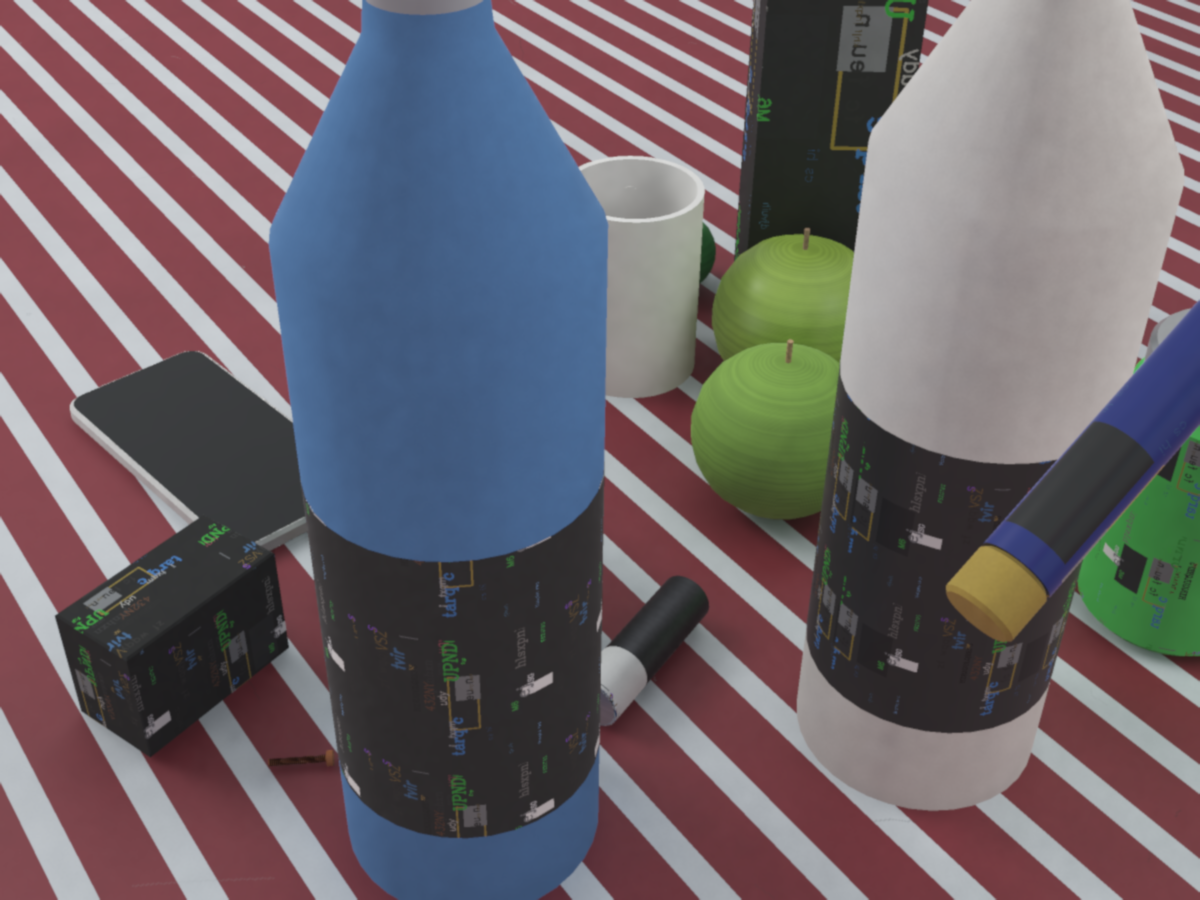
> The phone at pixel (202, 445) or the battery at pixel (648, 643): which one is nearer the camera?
battery
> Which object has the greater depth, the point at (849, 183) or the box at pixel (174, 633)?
point at (849, 183)
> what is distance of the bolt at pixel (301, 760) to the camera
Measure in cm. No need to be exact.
55
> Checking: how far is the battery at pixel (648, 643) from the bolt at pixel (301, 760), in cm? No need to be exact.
13
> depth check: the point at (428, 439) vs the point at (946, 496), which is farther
point at (946, 496)
